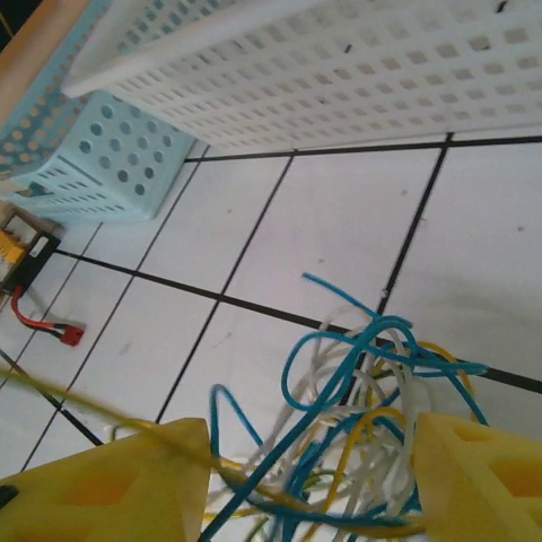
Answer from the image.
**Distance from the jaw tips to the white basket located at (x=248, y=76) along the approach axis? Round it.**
14 centimetres ahead.

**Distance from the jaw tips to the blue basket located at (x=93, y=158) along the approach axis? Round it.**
23 centimetres ahead.

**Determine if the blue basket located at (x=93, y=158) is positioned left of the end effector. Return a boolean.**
true

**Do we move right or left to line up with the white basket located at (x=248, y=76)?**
For the white basket located at (x=248, y=76), it's left.

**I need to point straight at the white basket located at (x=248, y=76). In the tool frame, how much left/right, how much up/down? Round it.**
Shift 2 centimetres to the left and 6 centimetres up.

